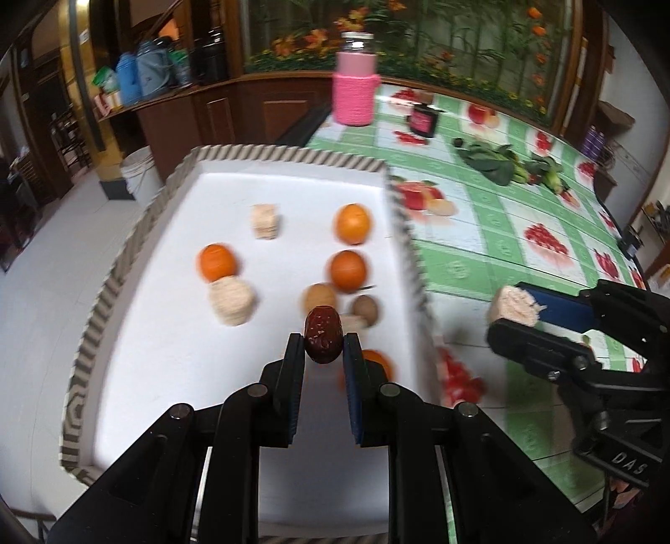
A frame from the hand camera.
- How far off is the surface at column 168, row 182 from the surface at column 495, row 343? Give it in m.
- 0.275 m
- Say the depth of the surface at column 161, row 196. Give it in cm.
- 19.4 cm
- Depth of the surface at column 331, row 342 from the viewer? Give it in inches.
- 4.5 in
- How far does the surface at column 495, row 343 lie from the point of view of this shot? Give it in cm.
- 9.6 cm
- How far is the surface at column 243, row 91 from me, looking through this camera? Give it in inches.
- 41.0 in
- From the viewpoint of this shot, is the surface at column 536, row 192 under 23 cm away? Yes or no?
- no
